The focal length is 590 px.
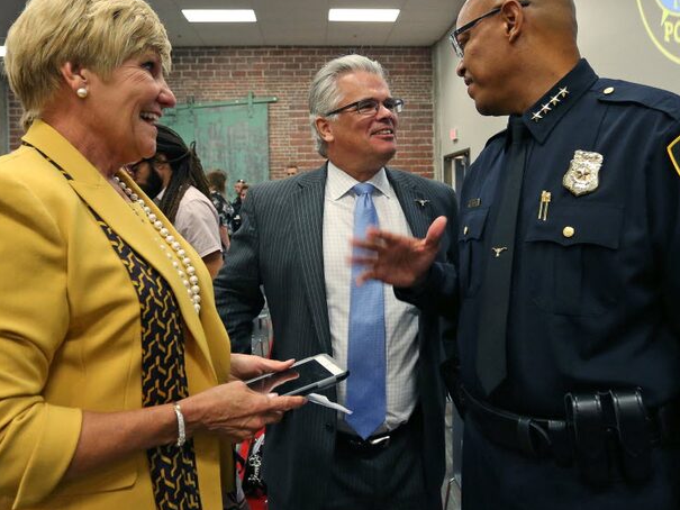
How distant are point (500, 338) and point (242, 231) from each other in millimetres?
857

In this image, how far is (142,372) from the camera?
0.92 meters

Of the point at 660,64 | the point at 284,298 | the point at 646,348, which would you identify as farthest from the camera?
the point at 660,64

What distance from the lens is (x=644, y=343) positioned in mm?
1013

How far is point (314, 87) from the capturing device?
185cm

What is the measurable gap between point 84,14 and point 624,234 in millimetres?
953

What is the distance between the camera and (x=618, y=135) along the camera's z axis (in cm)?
106

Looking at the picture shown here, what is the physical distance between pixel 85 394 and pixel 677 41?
3672mm

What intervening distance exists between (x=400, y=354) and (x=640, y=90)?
2.70ft

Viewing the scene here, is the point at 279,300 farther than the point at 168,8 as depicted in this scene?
No

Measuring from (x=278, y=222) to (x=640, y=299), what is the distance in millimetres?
939

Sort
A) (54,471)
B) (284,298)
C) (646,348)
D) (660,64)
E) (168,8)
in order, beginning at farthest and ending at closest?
(168,8) > (660,64) > (284,298) > (646,348) > (54,471)

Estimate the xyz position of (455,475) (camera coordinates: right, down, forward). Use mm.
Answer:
(536, 1023, 2748)

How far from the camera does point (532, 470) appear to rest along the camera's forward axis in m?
1.08

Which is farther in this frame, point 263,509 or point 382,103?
point 263,509

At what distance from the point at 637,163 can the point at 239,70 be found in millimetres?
8499

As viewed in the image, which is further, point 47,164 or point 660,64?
point 660,64

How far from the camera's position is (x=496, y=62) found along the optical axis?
4.08 ft

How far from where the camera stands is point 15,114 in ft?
30.1

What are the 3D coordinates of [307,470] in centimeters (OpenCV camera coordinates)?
(-8, 53, 147)

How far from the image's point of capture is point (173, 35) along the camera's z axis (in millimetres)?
8238

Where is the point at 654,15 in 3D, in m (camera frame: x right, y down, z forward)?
(1.90, -1.45, 3.57)

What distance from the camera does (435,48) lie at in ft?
29.1
